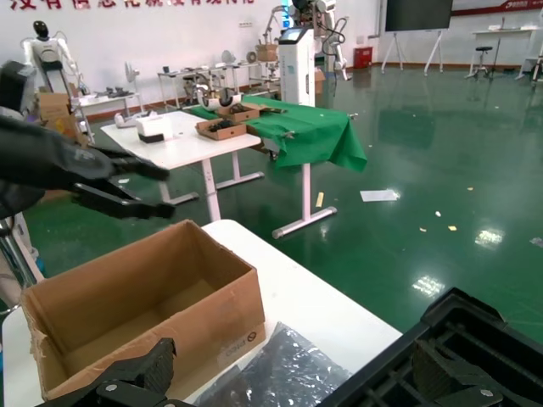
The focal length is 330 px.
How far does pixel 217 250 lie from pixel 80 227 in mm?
2295

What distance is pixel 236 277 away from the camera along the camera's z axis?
2.004 ft

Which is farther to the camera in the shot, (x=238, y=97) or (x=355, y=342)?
(x=238, y=97)

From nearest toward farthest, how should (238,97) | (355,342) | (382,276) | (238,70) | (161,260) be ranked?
1. (355,342)
2. (161,260)
3. (382,276)
4. (238,97)
5. (238,70)

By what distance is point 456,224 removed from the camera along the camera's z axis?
215.2cm

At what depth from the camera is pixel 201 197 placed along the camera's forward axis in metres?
2.794

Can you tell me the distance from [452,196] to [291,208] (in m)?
1.216

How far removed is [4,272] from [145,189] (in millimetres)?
1708

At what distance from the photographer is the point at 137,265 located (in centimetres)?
65.2

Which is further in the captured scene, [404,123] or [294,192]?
[404,123]

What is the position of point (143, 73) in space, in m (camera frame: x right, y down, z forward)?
(-2.351, -2.407, 5.998)

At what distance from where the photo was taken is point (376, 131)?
4.063 metres

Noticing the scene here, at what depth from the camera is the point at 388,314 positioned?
1521 millimetres

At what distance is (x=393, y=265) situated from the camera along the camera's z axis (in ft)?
5.976

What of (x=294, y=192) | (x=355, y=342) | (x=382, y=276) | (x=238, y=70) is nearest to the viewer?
(x=355, y=342)

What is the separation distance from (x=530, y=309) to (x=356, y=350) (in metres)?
1.380

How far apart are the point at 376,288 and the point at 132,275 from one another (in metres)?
1.326

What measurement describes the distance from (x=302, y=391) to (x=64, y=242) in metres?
2.365

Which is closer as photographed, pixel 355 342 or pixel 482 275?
pixel 355 342

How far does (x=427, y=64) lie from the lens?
284.91 inches

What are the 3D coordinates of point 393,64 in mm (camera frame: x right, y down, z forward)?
(2987, -3511, 8221)

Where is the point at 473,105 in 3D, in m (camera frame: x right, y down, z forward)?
(2.914, -1.463, 4.802)

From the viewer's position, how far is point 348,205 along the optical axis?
2.477 m
